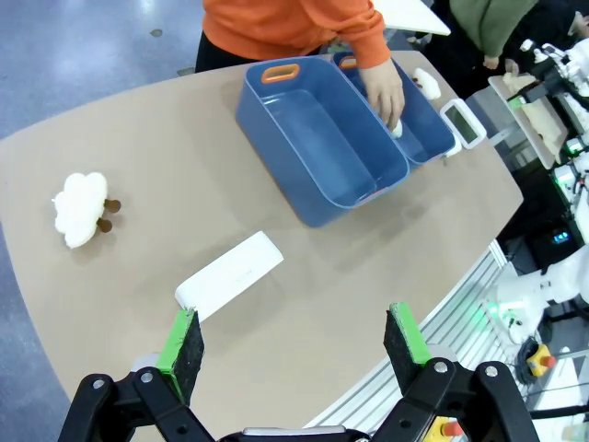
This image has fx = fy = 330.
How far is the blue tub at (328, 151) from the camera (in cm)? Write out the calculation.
Physical span ≈ 29.3 cm
Edges: (270, 61), (362, 203)
Span in the image = √((362 − 270)² + (203 − 61)²) = 169 px
Depth = focal length × physical span ÷ span in the image = 330 × 29.3 ÷ 169 = 57.2 cm
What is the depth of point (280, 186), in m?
0.534
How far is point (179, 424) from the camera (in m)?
0.072
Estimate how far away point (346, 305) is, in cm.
50.7
